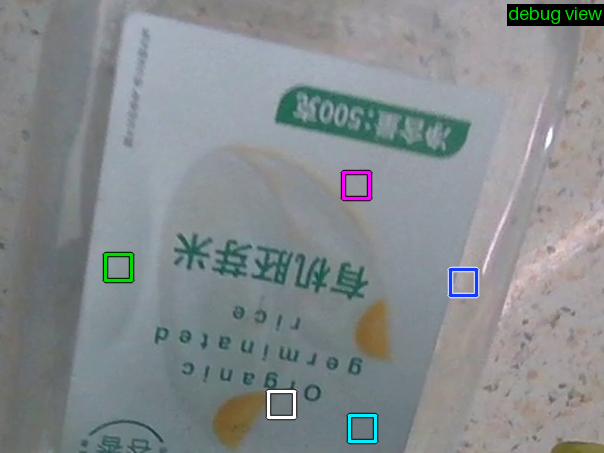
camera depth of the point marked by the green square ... 3.7 in
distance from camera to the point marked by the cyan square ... 4.2 in
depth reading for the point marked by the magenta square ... 3.9 in
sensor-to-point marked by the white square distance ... 4.1 in
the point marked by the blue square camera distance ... 6.3 in
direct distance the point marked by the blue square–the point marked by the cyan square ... 2.6 in
